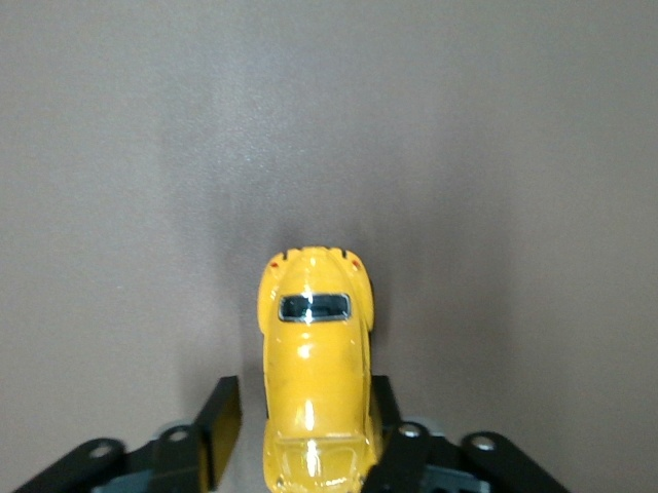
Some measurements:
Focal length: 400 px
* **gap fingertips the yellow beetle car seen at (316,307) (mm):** 45
